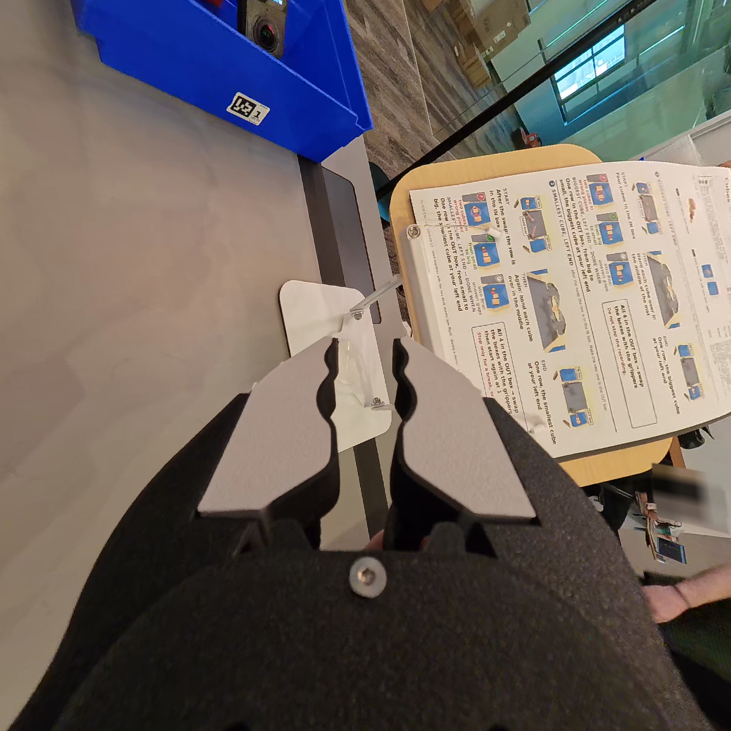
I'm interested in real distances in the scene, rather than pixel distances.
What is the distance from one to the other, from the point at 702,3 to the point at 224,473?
651.8 cm

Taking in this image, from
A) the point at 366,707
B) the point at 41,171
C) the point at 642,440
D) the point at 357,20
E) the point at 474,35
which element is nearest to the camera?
the point at 366,707

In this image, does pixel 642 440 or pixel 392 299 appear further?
pixel 392 299

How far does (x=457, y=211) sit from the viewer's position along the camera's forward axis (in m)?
0.30

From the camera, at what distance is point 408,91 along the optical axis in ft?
8.76

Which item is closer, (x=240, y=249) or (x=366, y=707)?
(x=366, y=707)

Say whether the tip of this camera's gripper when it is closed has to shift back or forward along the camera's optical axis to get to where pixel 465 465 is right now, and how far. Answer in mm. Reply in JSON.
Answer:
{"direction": "back", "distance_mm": 71}

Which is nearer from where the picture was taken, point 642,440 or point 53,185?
point 53,185

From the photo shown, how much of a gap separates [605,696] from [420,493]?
0.04m

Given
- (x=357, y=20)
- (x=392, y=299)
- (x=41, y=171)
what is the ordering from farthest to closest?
(x=357, y=20)
(x=392, y=299)
(x=41, y=171)

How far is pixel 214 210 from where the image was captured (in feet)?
1.10

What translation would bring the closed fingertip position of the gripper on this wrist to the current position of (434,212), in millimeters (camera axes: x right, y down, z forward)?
(67, -141, 159)

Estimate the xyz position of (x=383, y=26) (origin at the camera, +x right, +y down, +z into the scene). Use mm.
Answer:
(153, -2816, 2547)

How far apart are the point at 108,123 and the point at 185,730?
1.345ft

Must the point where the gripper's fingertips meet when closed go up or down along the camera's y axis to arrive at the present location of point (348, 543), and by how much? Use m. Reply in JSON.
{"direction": "down", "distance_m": 0.232}

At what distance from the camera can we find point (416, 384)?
9.8 cm

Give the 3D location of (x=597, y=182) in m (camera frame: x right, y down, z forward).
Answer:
(0.239, -0.188, 0.316)

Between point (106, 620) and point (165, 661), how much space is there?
15mm

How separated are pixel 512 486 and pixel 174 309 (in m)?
0.31

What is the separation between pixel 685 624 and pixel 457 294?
154.4cm

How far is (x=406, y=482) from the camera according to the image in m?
0.07

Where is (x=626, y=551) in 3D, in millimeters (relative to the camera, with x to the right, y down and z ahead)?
(3535, 2520, 4147)

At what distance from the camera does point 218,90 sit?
323 millimetres

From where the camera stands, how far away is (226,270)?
332 mm

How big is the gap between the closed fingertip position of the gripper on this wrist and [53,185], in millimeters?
291

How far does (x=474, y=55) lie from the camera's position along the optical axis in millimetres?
4123

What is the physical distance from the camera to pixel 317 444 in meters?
0.08
